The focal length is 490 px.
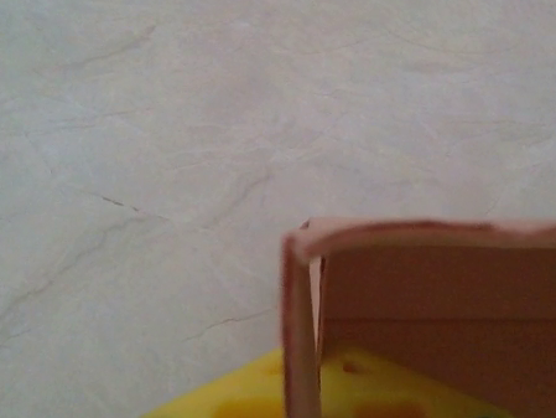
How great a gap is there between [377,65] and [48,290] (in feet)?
0.682

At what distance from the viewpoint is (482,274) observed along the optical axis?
0.526ft

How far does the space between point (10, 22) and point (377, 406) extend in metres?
0.322

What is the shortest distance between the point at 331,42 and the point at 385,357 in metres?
0.203

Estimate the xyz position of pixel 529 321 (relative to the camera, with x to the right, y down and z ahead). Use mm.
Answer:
(91, 41, 171)

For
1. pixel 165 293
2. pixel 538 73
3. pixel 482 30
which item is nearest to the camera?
pixel 165 293

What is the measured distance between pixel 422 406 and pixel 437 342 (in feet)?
0.350

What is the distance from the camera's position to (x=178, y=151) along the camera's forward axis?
9.19 inches

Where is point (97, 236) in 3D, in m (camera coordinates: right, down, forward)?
(-0.073, 0.011, 0.202)

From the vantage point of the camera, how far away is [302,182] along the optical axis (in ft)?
0.731

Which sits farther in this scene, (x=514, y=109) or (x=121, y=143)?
(x=514, y=109)

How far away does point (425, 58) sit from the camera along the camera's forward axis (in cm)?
28.9

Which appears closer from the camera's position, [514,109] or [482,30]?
[514,109]

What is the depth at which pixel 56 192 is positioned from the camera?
0.710ft

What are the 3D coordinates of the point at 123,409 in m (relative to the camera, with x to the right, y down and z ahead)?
(-0.049, 0.064, 0.161)

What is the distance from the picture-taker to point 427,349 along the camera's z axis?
0.539ft

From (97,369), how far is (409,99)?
0.199 meters

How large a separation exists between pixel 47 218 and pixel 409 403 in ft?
0.593

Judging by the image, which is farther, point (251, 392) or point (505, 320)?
point (505, 320)

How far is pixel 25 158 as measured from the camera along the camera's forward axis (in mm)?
229

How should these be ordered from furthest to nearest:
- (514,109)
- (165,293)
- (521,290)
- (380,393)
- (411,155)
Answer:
(514,109), (411,155), (165,293), (521,290), (380,393)

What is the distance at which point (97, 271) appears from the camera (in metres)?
0.192

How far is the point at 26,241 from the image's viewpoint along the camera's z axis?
0.658 ft
